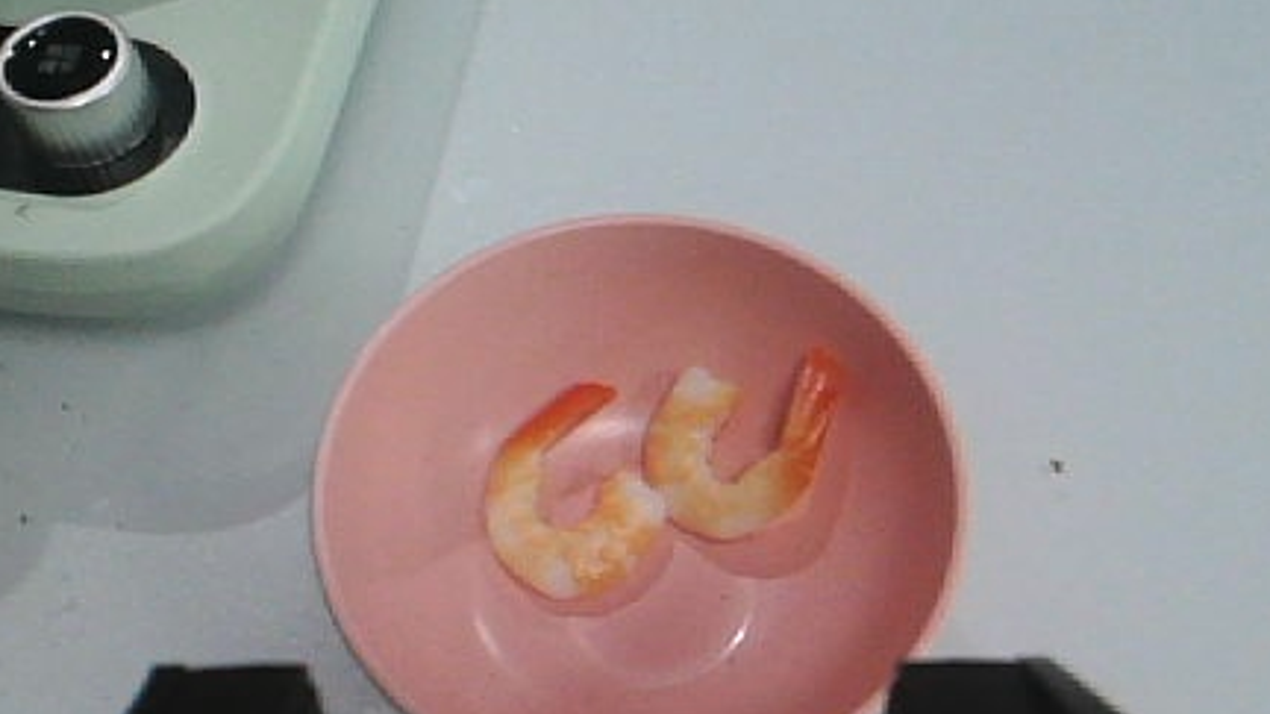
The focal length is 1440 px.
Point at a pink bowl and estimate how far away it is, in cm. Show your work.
Position in the image: (707, 677)
Edges: (316, 509), (959, 509)
Span in the image = 959 - 316 = 643 px
True span ~ 13.2 cm
Distance from the camera = focal length * true span / span in the image = 1440 * 13.2 / 643 = 29.6 cm
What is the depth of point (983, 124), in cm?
41.9
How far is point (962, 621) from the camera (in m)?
0.34
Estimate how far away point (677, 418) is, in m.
0.35
